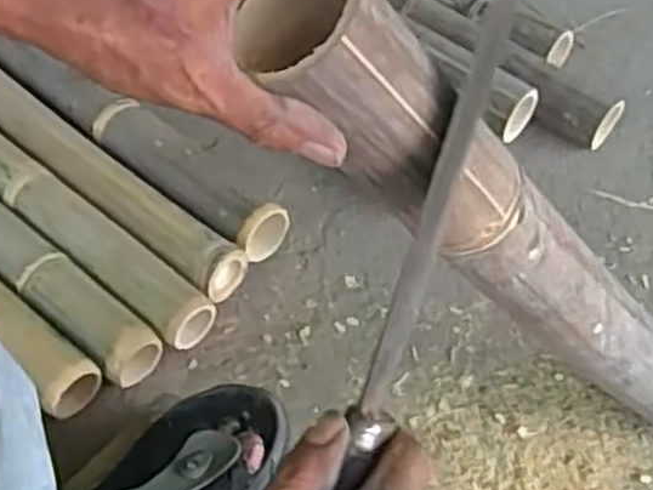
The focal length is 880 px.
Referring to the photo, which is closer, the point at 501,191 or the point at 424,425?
the point at 501,191

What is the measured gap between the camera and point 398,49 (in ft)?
1.139

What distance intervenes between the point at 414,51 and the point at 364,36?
0.038 m

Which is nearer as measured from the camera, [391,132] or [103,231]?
[391,132]

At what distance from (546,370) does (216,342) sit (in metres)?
0.322

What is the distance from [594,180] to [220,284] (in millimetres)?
458

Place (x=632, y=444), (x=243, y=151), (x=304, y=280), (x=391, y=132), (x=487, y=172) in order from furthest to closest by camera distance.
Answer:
(x=243, y=151) → (x=304, y=280) → (x=632, y=444) → (x=487, y=172) → (x=391, y=132)

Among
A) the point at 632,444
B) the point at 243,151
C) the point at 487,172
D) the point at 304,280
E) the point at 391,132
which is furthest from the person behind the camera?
the point at 243,151

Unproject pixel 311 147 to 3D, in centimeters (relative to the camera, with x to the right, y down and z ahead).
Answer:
(-0.6, -3.8, 34.2)

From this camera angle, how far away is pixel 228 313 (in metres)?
0.886

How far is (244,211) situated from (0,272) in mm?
239

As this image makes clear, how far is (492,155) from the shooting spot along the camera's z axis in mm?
424

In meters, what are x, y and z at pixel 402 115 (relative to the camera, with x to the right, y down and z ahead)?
(0.031, -0.052, 0.358)

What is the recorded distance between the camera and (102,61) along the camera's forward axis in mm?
324

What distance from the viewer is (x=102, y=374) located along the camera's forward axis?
31.53 inches

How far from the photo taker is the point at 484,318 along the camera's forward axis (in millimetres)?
892

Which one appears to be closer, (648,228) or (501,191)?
(501,191)

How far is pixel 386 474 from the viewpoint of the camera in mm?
365

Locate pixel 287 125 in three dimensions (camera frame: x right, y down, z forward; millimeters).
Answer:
(-15, -45, 335)

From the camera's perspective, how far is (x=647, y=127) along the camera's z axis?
108.1 cm

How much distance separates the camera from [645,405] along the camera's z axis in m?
0.700

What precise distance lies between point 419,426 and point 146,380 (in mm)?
257

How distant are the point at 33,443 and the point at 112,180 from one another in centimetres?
39.8
